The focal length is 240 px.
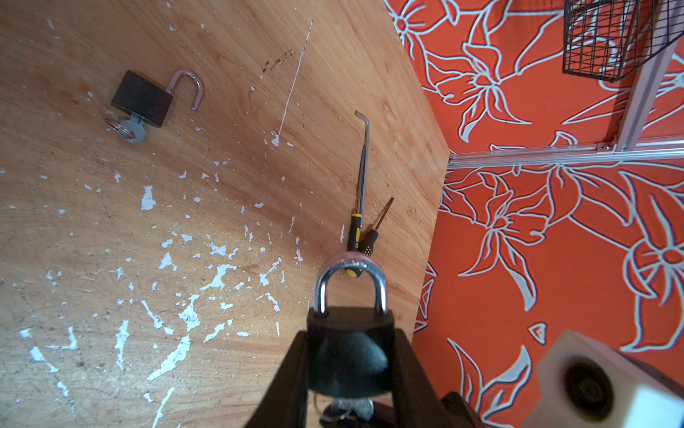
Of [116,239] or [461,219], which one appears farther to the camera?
[461,219]

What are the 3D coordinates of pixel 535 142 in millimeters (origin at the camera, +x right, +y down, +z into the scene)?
(525, -166, 673)

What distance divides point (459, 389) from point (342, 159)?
0.599 m

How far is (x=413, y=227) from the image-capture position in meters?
0.601

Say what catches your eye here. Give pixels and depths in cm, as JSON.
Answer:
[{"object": "padlock", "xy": [349, 318], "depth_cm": 8.7}, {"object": "open lock", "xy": [143, 98], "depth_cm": 19.2}]

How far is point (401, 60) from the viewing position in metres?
0.520

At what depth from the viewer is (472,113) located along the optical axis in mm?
656

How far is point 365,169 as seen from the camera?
430 millimetres

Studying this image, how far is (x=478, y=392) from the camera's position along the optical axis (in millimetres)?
565

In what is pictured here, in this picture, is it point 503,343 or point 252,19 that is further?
point 503,343

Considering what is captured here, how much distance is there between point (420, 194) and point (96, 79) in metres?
0.588

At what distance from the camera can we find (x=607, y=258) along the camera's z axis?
0.530 metres

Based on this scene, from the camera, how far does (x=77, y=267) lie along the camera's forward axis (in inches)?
6.96

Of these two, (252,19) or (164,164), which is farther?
(252,19)

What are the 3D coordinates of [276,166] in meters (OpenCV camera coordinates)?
(-0.089, -0.046, 0.299)

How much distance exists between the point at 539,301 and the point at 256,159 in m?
0.681

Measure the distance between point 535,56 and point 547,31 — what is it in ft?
0.155

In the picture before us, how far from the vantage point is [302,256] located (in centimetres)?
33.7
